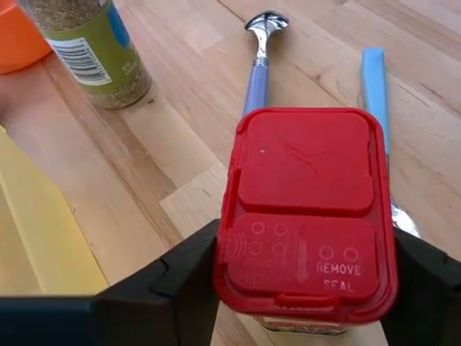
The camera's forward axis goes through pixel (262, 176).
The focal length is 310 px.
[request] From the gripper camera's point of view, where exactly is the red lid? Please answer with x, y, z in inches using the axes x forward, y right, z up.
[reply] [3.1, -0.3, -1.0]
